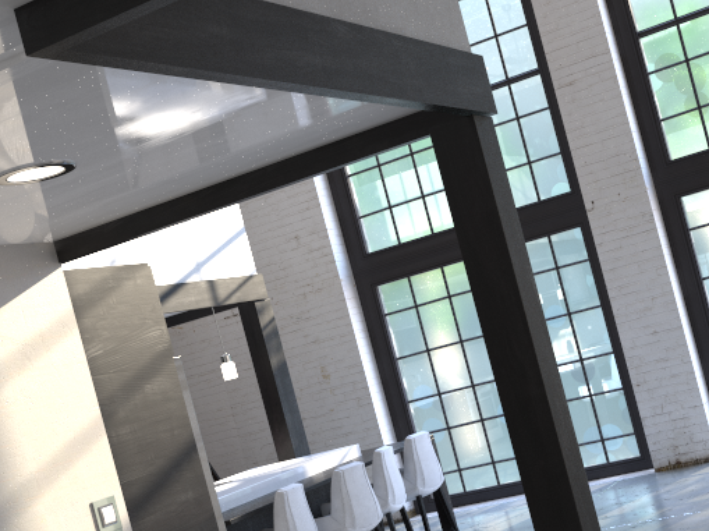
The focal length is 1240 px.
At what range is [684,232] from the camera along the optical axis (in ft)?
33.6

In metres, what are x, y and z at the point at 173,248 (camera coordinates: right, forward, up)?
(-1.26, 8.83, 0.11)

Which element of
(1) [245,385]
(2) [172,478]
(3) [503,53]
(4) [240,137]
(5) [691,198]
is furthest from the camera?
(1) [245,385]

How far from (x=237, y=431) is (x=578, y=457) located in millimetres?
8609

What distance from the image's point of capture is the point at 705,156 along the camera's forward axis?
10114 mm

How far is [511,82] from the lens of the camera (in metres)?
11.0

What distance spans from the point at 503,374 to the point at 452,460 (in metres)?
7.78

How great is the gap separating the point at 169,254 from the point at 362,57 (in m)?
5.70

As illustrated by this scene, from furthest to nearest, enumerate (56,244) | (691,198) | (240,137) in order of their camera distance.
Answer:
(691,198), (56,244), (240,137)

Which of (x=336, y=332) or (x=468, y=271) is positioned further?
(x=336, y=332)

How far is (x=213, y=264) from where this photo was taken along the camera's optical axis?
362 inches

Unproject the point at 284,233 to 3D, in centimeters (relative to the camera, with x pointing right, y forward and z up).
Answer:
(-65, 1181, 30)

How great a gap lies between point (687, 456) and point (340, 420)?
10.9 ft

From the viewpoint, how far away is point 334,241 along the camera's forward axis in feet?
38.2

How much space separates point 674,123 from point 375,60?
7485 millimetres

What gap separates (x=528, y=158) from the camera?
1092 cm

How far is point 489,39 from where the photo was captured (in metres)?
11.0

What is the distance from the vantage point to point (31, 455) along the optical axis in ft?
14.6

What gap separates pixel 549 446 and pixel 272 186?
4.43ft

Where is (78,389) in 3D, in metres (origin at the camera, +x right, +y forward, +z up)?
(-1.03, 4.74, -0.47)

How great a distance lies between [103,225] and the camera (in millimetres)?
4723

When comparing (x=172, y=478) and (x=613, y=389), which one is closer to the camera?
(x=172, y=478)

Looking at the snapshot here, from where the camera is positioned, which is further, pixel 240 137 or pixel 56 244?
pixel 56 244
